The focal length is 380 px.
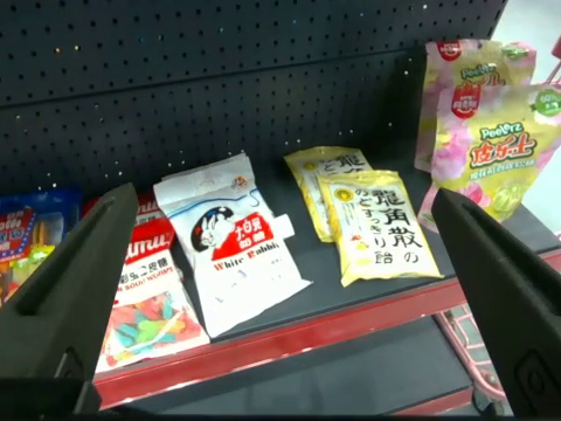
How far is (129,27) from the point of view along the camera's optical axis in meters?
0.443

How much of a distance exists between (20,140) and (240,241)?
0.320m

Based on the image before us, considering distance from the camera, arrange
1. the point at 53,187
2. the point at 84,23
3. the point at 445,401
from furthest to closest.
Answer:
1. the point at 445,401
2. the point at 53,187
3. the point at 84,23

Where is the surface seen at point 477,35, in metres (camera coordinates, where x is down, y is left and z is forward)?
(-0.270, -0.304, 0.614)

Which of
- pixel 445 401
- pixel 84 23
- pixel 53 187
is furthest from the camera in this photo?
pixel 445 401

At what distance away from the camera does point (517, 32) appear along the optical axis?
2603 millimetres

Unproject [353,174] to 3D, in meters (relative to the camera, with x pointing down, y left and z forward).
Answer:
(-0.055, -0.112, 0.605)

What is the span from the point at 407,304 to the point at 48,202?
1.669ft

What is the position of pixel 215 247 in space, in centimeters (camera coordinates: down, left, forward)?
(4.6, 8.1, 47.4)

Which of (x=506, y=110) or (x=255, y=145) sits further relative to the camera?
(x=255, y=145)

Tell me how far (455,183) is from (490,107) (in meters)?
0.098

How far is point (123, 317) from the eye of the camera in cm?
42.5

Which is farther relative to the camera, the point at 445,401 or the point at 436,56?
the point at 445,401

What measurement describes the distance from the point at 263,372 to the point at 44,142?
1.969 feet

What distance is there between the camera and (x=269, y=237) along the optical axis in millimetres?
494

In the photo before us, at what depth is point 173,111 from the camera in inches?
20.98

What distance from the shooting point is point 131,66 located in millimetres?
473

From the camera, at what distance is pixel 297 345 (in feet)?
1.531

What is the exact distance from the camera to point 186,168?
1.982 feet

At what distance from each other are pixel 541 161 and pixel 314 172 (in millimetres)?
298

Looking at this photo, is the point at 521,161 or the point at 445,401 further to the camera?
the point at 445,401

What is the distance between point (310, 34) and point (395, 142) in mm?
258

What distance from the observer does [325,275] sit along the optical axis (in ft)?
1.652
